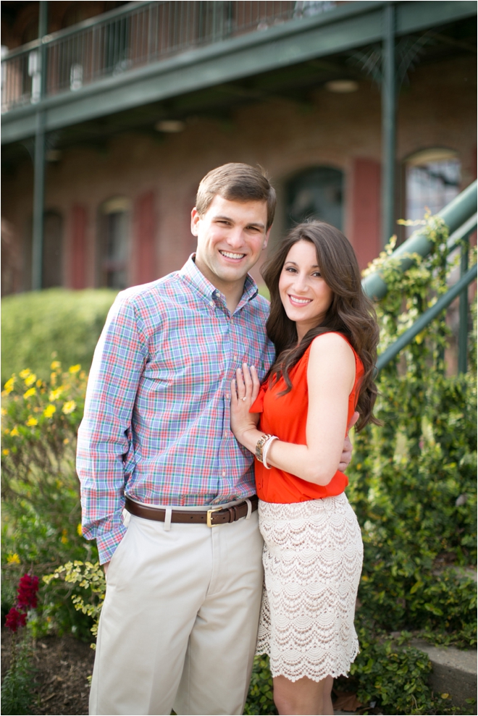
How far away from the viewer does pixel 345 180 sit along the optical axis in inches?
391

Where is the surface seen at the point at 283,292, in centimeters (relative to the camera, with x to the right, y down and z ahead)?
(15, -22, 215)

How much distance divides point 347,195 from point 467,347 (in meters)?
6.71

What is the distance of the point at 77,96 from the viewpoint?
1072 centimetres

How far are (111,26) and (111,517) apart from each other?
1206cm

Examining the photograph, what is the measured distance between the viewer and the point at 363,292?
2191 mm

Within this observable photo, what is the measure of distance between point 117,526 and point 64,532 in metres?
1.27

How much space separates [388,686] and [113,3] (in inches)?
556

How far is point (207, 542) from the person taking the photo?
2006mm

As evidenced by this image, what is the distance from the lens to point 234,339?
2154mm

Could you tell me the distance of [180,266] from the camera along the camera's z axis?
12133 millimetres

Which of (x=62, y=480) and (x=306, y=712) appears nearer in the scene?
(x=306, y=712)

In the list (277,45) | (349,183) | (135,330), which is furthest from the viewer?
(349,183)

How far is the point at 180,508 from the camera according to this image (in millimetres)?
2004

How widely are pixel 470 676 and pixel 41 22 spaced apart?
11770mm

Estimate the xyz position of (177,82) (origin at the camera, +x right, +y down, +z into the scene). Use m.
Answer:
(-0.88, -3.94, 9.39)

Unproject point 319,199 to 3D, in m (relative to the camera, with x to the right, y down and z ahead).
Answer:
(1.28, -2.54, 10.55)

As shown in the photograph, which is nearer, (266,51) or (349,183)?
(266,51)

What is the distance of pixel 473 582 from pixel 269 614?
1.08m

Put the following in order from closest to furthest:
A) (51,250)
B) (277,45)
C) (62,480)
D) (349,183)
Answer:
(62,480), (277,45), (349,183), (51,250)

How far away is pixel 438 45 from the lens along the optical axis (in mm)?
7922

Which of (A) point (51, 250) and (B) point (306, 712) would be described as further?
(A) point (51, 250)

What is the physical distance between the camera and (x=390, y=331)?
317 cm
